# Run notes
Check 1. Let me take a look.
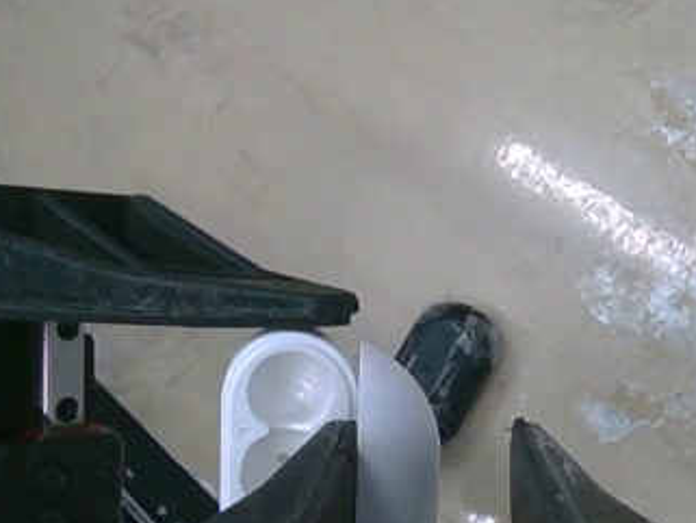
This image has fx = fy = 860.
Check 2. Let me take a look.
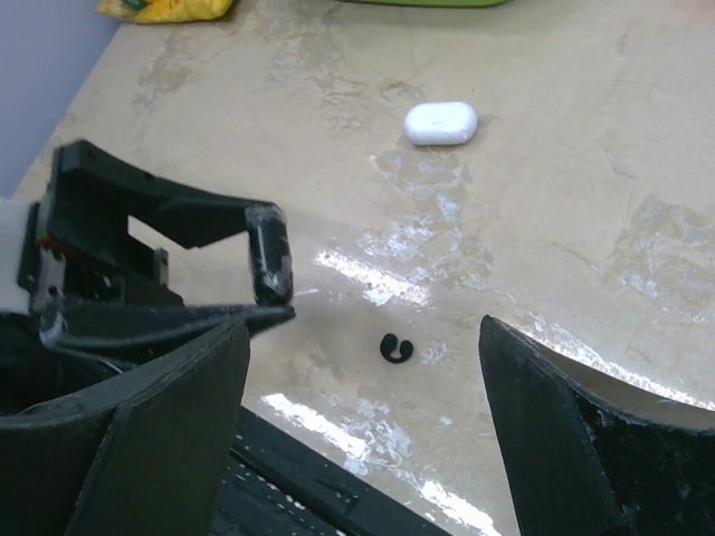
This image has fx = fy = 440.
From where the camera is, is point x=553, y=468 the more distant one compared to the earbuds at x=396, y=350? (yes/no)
No
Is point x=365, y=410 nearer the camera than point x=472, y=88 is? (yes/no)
Yes
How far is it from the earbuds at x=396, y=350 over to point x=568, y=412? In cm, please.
28.6
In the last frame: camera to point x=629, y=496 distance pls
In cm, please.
6.4
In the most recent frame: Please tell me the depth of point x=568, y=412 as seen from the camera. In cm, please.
8.2
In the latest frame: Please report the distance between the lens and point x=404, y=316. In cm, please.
37.5
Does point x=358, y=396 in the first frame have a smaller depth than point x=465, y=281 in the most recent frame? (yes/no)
Yes
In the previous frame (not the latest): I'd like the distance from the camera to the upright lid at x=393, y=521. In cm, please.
14.3
